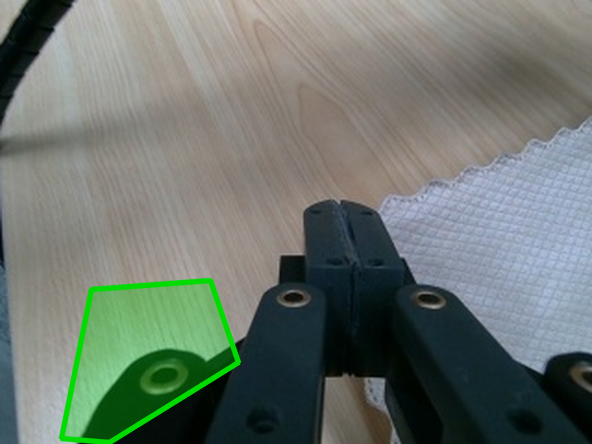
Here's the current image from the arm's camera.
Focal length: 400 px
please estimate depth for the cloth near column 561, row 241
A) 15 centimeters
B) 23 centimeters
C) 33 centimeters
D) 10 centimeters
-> A
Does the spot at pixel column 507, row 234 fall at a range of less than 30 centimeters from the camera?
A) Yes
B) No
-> A
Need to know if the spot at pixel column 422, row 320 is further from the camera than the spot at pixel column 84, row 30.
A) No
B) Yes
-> A
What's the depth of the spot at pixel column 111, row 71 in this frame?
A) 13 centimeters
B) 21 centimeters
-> B
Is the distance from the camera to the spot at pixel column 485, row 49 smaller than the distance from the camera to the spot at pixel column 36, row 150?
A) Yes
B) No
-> B
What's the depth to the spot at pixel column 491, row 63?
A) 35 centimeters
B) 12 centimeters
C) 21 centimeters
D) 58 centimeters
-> C
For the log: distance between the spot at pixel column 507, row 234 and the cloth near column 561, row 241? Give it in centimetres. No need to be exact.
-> 2 centimeters
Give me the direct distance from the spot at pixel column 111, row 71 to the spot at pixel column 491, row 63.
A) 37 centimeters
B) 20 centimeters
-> B
